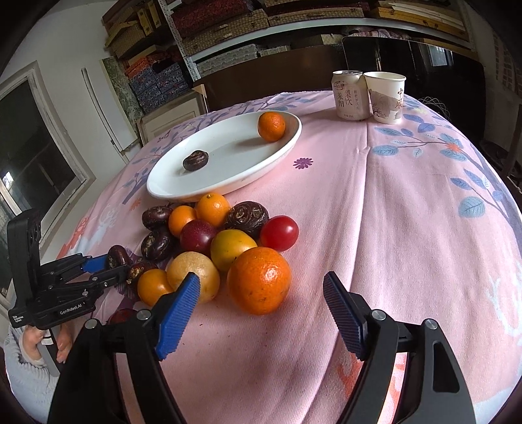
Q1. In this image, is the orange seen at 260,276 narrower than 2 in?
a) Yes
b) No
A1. a

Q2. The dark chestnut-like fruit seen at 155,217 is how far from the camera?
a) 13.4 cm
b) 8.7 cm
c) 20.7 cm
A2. c

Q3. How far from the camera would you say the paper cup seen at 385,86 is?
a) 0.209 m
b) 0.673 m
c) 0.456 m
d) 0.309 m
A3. a

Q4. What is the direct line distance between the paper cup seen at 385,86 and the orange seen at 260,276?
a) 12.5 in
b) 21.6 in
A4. a

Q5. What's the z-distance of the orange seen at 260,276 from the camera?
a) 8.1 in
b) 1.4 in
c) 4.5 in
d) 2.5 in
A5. c

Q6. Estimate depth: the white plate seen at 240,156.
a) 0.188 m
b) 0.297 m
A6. b

